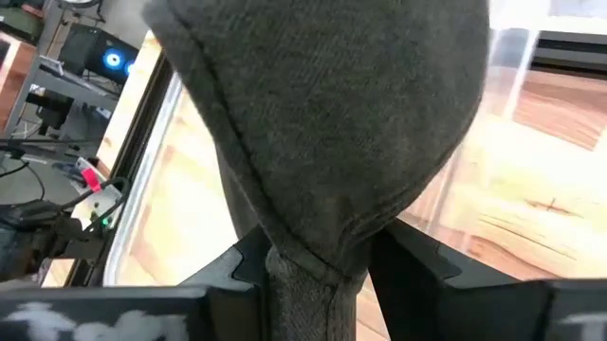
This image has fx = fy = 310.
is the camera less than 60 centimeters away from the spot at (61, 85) no
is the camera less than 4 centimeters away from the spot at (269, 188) no
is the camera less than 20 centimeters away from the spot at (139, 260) no
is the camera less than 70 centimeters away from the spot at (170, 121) yes
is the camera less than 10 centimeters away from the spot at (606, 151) no
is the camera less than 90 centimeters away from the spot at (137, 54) no
